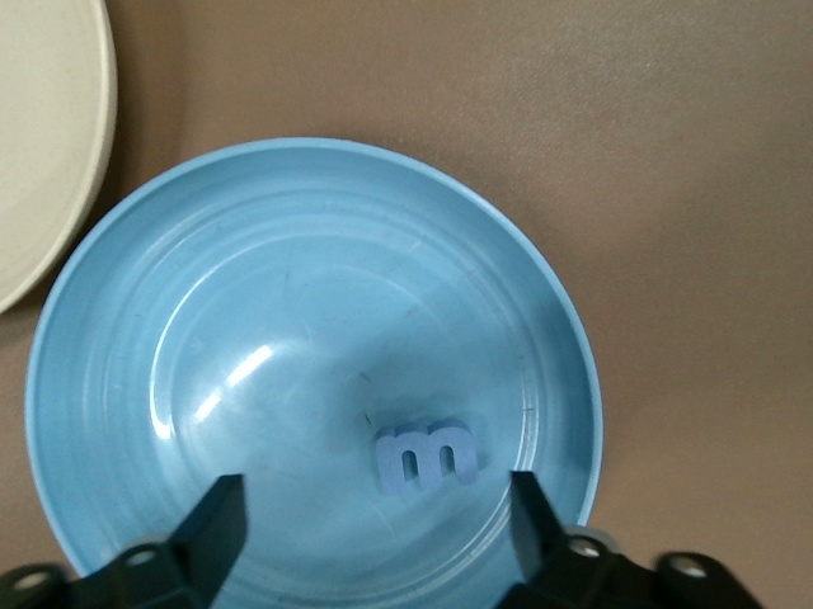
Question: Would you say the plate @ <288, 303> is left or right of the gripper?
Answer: left

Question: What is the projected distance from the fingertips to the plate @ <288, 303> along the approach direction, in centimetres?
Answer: approximately 2.7 centimetres

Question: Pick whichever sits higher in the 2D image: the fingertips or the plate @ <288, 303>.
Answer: the plate @ <288, 303>

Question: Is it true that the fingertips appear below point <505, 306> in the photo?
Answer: yes

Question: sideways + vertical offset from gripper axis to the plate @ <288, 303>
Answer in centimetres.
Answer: left by 3.4 centimetres, up by 5.8 centimetres

